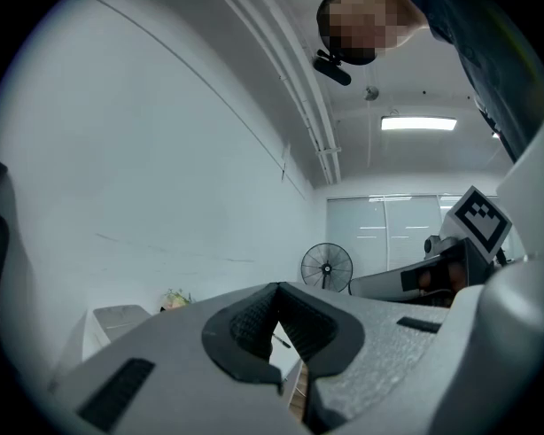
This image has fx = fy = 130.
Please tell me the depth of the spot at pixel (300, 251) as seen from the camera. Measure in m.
roughly 2.1 m
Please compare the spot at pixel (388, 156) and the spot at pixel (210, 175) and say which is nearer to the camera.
the spot at pixel (210, 175)
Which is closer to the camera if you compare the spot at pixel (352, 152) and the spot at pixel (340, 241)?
the spot at pixel (340, 241)
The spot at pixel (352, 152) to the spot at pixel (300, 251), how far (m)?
roughly 2.7 m
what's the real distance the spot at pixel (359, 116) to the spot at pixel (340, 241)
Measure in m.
roughly 2.5 m
